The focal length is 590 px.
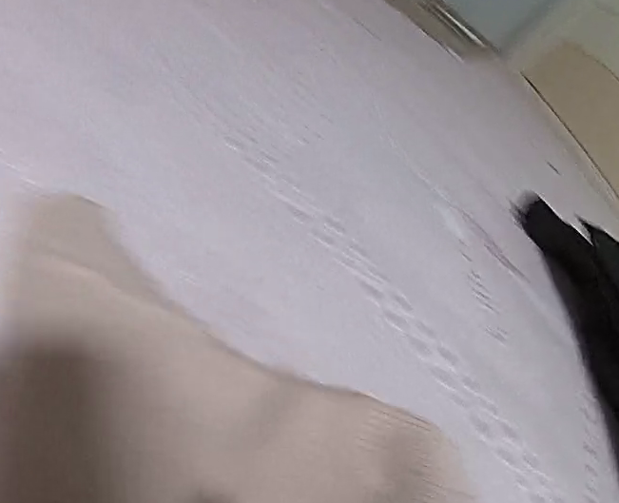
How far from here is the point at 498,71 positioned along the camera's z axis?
5.225 ft

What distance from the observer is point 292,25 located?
760 mm

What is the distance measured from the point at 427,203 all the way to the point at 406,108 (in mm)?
238

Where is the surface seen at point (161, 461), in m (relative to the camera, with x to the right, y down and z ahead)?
(-0.061, 0.086, 0.227)

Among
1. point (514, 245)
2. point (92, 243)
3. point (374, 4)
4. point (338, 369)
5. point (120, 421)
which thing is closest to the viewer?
point (120, 421)

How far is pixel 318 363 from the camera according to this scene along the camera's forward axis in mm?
335

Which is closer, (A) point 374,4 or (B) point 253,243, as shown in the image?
(B) point 253,243

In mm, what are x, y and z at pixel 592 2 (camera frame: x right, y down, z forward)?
(902, -836, 1605)

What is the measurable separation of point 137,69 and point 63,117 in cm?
11.9

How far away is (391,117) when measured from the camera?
716 mm

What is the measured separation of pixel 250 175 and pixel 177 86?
0.355 ft

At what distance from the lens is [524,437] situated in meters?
0.430

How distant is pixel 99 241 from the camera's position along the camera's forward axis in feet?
0.949

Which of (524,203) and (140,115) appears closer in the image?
(140,115)

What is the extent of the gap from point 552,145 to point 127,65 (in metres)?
1.188

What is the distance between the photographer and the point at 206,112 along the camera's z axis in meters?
0.458

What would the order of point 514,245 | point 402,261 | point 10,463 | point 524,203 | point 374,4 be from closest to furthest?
point 10,463 → point 402,261 → point 514,245 → point 524,203 → point 374,4

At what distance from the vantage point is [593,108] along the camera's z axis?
5.058 ft

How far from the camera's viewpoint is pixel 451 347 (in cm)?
44.3

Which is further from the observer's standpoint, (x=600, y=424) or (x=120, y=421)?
(x=600, y=424)

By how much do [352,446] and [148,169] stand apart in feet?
0.670

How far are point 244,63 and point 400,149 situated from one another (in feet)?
0.646

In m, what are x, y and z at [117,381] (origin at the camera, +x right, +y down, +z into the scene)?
(-0.083, 0.055, 0.241)
